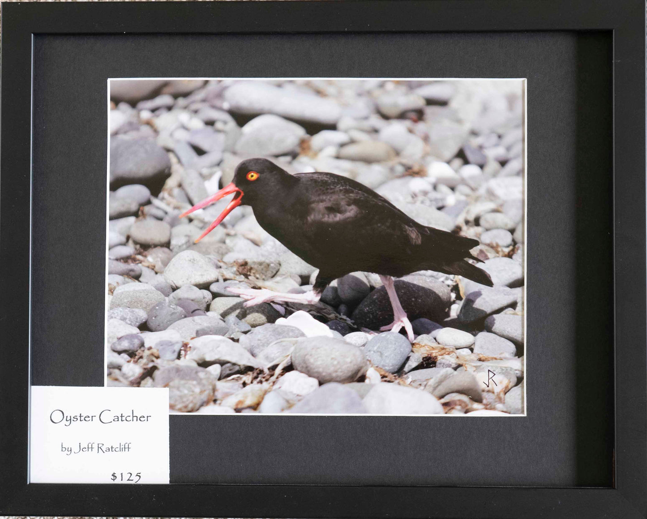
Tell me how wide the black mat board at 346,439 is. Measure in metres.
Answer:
0.357 m
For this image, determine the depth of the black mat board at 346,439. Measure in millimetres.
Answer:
362 mm
